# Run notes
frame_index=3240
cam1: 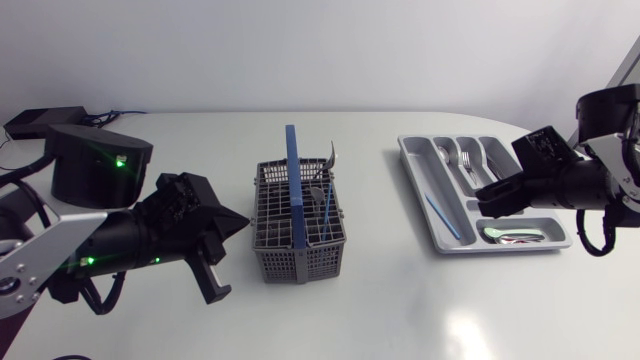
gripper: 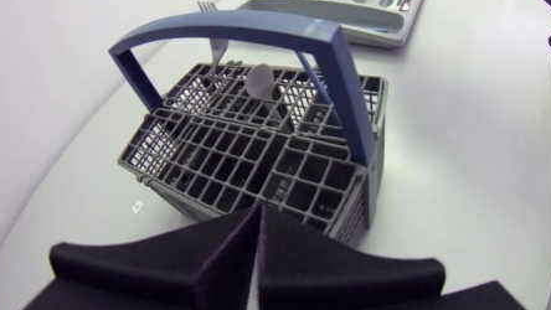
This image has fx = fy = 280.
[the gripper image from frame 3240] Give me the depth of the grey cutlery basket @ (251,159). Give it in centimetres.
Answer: 20.1cm
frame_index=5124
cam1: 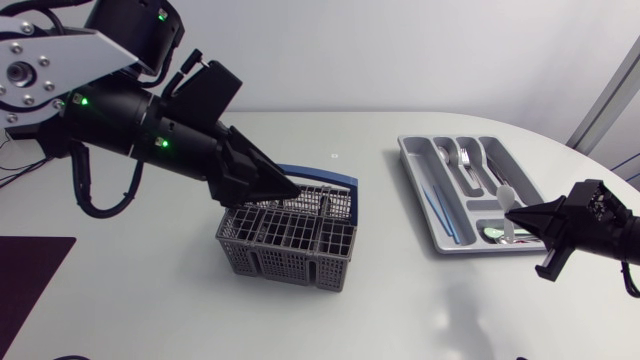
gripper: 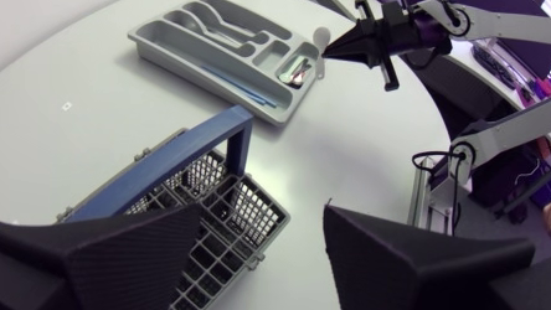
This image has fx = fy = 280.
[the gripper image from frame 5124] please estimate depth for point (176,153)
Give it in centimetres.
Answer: 15.8cm
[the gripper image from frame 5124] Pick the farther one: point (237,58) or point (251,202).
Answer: Point (237,58)
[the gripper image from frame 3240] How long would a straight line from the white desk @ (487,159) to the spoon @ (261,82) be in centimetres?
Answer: 26.1cm
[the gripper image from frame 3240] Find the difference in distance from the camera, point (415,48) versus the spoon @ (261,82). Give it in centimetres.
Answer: 16.1cm
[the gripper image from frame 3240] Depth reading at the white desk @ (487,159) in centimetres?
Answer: 25.2cm
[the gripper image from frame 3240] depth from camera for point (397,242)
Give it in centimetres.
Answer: 24.3cm
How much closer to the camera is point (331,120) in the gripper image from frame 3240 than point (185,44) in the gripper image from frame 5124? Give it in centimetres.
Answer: 32.1cm
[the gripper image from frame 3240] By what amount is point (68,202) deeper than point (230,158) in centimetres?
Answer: 22.2cm
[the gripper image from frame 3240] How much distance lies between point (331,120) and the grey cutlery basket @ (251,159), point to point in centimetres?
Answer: 6.5cm
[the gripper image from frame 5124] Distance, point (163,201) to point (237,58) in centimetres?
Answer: 34.2cm
